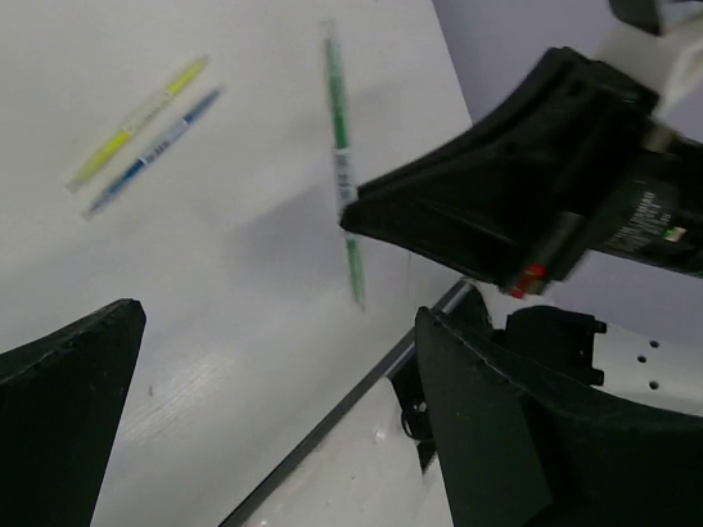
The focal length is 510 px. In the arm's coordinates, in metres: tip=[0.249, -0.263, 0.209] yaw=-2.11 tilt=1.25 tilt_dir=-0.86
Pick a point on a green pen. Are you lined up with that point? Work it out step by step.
Green pen: at (337, 84)
Going straight down, the gripper lands at: (53, 344)
Offset right in the image ≈ 0.229 m
Offset up in the image ≈ 0.260 m
Image right, in the arm's axes = (cos(yaw), sin(yaw)) = (cos(-2.11), sin(-2.11)) = (-0.513, -0.858)
Image up, in the arm's axes = (-sin(yaw), cos(yaw)) = (0.858, -0.513)
Move = offset right × image right + offset up × image up = 0.229 × (-0.513, -0.858) + 0.260 × (0.858, -0.513) = (0.106, -0.330) m
New position = tip + move = (0.249, -0.263) + (0.106, -0.330) = (0.355, -0.593) m
Length of the move = √(0.106² + (-0.330)²) = 0.347 m
Lined up (within 0.02 m)? 0.347 ≥ 0.02, so no
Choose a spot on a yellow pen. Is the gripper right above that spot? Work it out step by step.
Yellow pen: at (157, 103)
Going straight down, the gripper lands at: (53, 344)
Offset right in the image ≈ 0.047 m
Offset up in the image ≈ 0.168 m
Image right, in the arm's axes = (cos(yaw), sin(yaw)) = (cos(-2.11), sin(-2.11)) = (-0.513, -0.858)
Image up, in the arm's axes = (-sin(yaw), cos(yaw)) = (0.858, -0.513)
Move = offset right × image right + offset up × image up = 0.047 × (-0.513, -0.858) + 0.168 × (0.858, -0.513) = (0.120, -0.127) m
New position = tip + move = (0.249, -0.263) + (0.120, -0.127) = (0.369, -0.390) m
Length of the move = √(0.120² + (-0.127)²) = 0.175 m
Lined up (within 0.02 m)? 0.175 ≥ 0.02, so no
